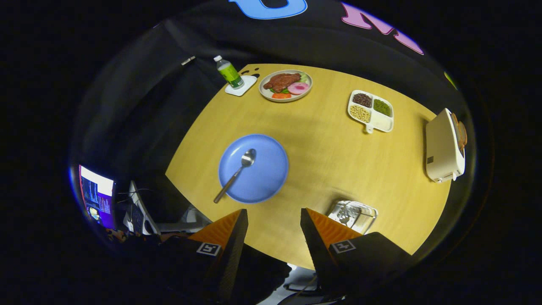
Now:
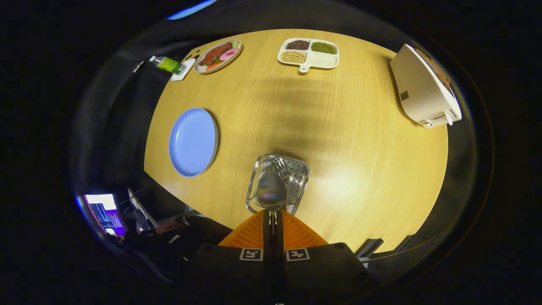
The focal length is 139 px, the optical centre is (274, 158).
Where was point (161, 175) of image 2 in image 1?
[191, 186]
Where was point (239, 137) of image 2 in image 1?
[307, 178]
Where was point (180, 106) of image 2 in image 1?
[235, 125]
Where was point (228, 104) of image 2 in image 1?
[299, 143]
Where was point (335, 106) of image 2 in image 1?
[385, 166]
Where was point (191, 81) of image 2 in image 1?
[251, 101]
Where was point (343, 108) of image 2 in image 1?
[389, 168]
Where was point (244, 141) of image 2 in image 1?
[310, 183]
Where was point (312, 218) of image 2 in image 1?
hidden
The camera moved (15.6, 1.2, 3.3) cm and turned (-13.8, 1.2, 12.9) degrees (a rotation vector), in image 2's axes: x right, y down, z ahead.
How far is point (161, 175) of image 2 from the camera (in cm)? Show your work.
In image 1: (191, 186)
Lens distortion: too large to triangulate
Depth ≈ 41.1 cm
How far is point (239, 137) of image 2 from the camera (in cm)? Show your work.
In image 1: (307, 178)
Lens distortion: small
Without the rotation = (307, 178) rotated by (13.8, -1.2, -12.9) degrees = (304, 137)
Disparity in x = 304 − 239 = 65 px
Pixels from centre = 304 − 274 = 30 px
Depth = (focal length × move right − pixels from centre × move ahead) ÷ disparity = (139 × 15.6 − 30 × 3.3) ÷ 65 = (2168.4 − 99) ÷ 65 = 2069.4 ÷ 65 = 31.8 cm
